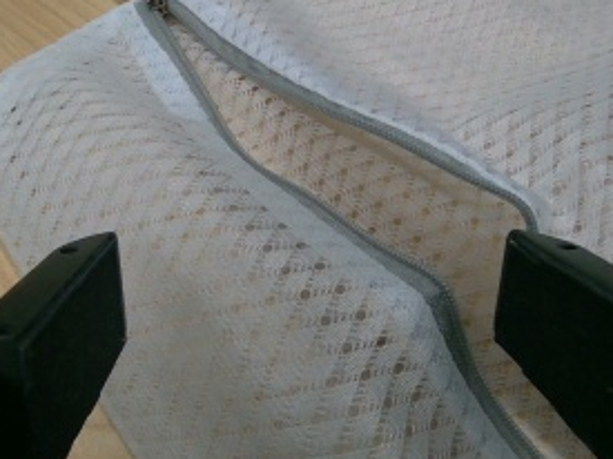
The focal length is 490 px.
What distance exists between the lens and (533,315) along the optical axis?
8.3 centimetres

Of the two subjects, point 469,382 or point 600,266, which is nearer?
point 600,266

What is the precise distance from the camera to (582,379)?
7.3 cm

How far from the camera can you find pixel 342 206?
143mm

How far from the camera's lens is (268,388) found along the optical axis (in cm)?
10.5

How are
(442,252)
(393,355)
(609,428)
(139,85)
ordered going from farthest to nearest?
(139,85) → (442,252) → (393,355) → (609,428)

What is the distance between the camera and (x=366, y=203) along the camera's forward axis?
141 millimetres

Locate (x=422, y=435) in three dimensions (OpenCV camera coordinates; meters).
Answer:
(0.024, 0.042, 0.102)

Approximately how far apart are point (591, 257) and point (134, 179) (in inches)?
4.11

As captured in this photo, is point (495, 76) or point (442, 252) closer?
point (442, 252)

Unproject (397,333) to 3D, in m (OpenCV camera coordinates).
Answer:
(0.019, 0.022, 0.106)

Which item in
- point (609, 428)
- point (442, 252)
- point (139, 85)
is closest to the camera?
point (609, 428)

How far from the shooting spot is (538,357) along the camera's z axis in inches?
3.22

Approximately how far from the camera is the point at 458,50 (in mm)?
174

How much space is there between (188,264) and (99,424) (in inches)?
1.80

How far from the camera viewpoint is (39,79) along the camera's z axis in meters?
0.147

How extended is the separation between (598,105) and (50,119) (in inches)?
6.57

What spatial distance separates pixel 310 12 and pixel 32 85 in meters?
0.100

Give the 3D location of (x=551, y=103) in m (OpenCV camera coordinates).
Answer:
(0.077, -0.040, 0.158)

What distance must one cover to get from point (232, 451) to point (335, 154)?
85 millimetres

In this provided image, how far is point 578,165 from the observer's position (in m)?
0.145

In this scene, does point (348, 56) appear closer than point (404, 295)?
No
